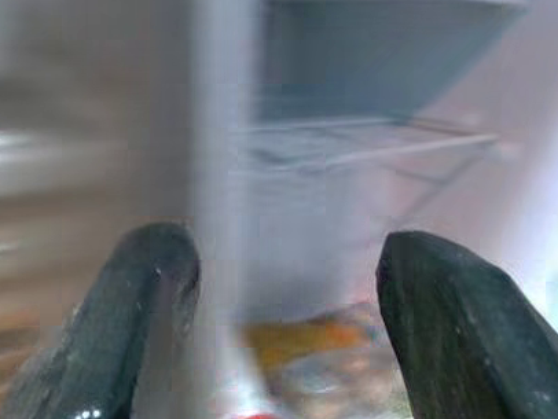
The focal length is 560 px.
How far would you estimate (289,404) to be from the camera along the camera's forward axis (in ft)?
1.253

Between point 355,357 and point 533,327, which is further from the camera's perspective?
point 355,357

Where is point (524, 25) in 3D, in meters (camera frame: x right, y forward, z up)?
(0.202, 0.463, 0.152)

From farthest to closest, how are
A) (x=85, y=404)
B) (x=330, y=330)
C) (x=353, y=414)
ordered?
(x=330, y=330), (x=353, y=414), (x=85, y=404)

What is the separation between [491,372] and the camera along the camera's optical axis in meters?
0.063

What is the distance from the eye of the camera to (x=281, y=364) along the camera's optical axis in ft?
1.355

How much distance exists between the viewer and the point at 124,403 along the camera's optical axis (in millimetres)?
58

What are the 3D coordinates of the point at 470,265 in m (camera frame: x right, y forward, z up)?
(0.026, 0.077, -0.008)

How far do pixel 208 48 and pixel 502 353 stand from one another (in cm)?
10.8

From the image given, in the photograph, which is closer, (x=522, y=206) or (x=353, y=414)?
(x=353, y=414)

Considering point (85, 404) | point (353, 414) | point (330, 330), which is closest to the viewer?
point (85, 404)

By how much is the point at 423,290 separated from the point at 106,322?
4.4cm

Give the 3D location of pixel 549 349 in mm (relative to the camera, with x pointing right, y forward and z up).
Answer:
(30, 64, -15)

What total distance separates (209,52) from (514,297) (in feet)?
0.333

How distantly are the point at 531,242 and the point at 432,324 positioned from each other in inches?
18.02

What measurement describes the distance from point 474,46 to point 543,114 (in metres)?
0.084

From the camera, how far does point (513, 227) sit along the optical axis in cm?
50.1

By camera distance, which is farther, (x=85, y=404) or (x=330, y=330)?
(x=330, y=330)

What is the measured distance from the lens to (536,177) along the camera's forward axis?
480mm

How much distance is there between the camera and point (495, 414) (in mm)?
62

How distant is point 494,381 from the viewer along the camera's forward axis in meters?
0.062

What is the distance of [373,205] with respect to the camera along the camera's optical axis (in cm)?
55.3
